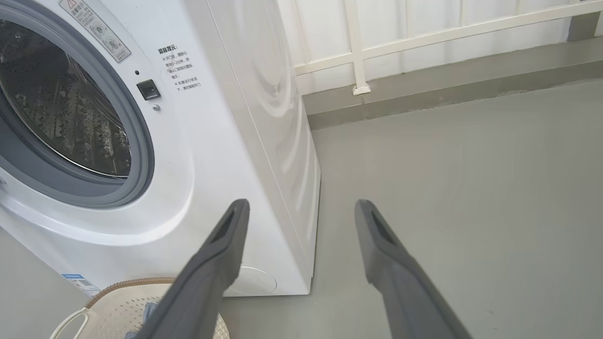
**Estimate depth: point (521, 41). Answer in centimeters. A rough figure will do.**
105

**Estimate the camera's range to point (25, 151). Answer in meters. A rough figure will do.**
0.44

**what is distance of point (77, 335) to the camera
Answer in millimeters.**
465

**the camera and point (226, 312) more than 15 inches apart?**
Yes

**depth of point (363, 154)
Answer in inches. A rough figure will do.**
35

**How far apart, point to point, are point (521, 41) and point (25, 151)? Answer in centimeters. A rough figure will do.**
157

